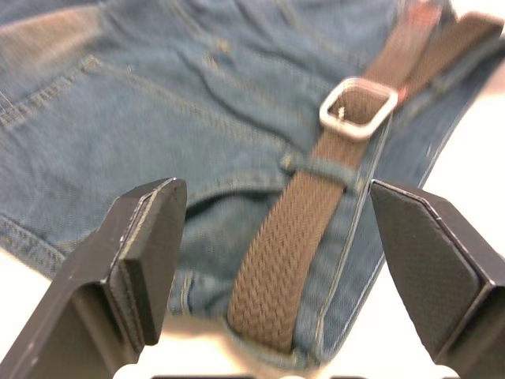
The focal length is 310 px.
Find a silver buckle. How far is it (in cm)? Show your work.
Pixel: (358, 132)
Edges: (328, 95), (384, 119)
Apparent size = sqrt((384 - 328)^2 + (119 - 95)^2) = 61 px
Real size: about 4.3 cm
Distance = focal length * real size / apparent size = 310 * 4.3 / 61 = 21.9 cm
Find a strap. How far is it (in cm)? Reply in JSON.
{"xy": [265, 298], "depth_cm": 16.2}
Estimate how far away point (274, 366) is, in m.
0.15
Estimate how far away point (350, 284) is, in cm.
17.5
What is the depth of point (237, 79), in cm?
26.4
